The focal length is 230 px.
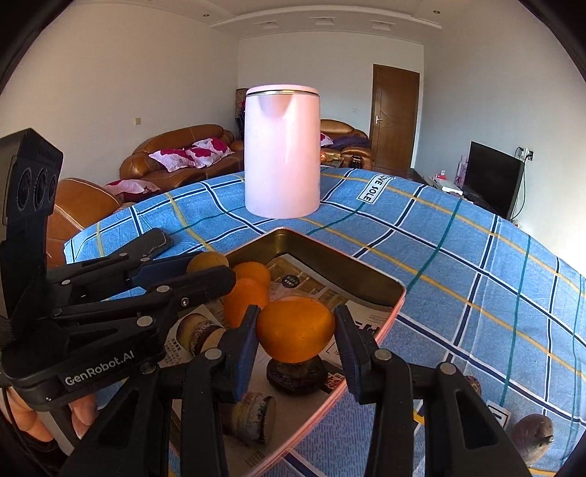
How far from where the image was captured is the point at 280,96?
25.8 centimetres

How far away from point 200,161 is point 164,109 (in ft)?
3.908

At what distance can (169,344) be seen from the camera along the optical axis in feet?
0.538

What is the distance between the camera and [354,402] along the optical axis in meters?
0.133

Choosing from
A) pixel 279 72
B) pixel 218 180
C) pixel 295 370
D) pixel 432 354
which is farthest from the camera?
pixel 279 72

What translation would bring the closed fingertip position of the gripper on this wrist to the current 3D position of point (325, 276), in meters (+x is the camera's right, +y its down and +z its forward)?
(0.031, -0.012, 0.108)

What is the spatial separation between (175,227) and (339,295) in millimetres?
282

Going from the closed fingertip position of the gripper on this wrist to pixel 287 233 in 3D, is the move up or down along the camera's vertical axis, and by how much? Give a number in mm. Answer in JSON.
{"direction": "up", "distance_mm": 58}

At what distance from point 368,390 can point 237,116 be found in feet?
14.819

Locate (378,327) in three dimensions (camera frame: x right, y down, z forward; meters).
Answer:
(0.071, 0.064, 0.177)

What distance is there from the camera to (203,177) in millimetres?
1992

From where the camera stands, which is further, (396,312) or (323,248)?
(323,248)

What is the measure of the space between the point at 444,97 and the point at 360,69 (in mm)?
1659

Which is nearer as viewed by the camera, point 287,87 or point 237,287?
point 237,287

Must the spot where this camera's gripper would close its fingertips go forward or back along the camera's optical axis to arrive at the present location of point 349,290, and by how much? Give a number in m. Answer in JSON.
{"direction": "forward", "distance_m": 0.092}

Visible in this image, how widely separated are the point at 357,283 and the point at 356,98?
13.926 ft

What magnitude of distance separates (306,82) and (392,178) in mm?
4080

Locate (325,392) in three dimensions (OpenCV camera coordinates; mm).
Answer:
(21, 99, 137)

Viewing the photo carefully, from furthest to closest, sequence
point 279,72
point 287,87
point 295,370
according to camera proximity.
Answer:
point 279,72 > point 287,87 > point 295,370

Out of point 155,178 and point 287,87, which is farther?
point 155,178

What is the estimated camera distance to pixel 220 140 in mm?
2894

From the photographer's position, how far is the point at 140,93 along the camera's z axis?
1.737 m

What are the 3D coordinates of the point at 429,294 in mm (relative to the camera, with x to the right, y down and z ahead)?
(150, 47, 219)

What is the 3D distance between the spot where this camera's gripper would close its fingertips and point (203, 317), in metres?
0.081

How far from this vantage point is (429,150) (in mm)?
2856

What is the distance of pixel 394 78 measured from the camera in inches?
112.74

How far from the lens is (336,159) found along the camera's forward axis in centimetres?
273.6
